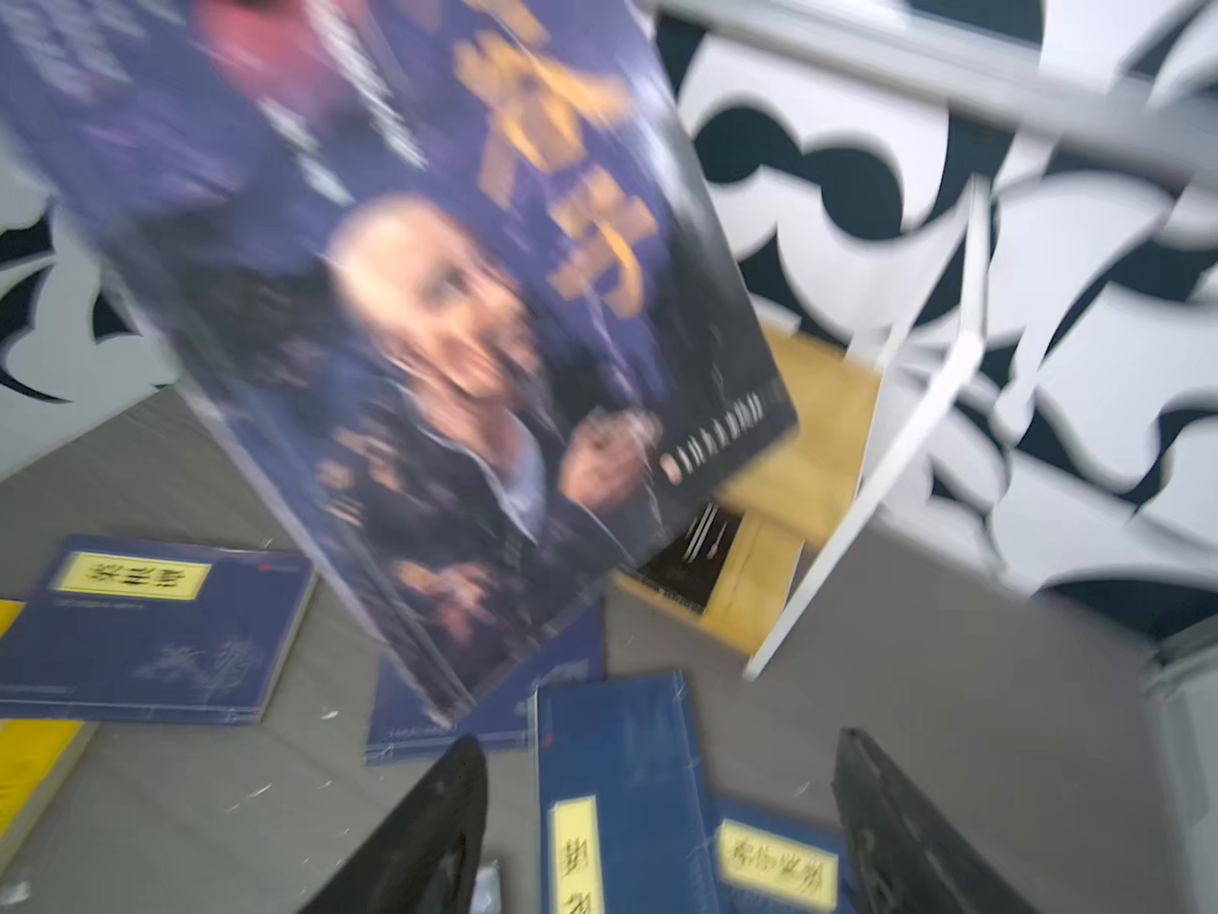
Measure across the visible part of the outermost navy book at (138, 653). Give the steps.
Real size ≈ 14.1 cm
Edges: (137, 721), (142, 541)
Size in pixels = sqrt((142 - 137)^2 + (721 - 541)^2) = 180 px
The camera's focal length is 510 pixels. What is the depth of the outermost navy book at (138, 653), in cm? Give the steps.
Depth = focal length * real size / size in pixels = 510 * 14.1 / 180 = 40.0 cm
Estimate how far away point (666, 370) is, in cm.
16.9
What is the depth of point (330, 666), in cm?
43.0
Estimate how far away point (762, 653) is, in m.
0.450
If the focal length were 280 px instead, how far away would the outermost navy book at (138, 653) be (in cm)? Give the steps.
Depth = focal length * real size / size in pixels = 280 * 14.1 / 180 = 21.9 cm
